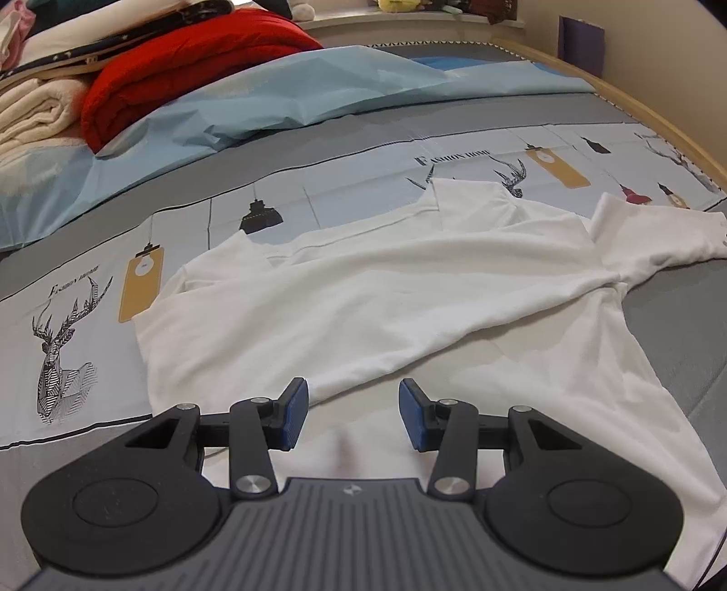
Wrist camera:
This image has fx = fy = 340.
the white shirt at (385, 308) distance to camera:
11 in
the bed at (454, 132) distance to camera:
20 in
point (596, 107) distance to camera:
24 in
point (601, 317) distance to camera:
11 in
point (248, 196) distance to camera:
18 in
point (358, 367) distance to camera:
10 in
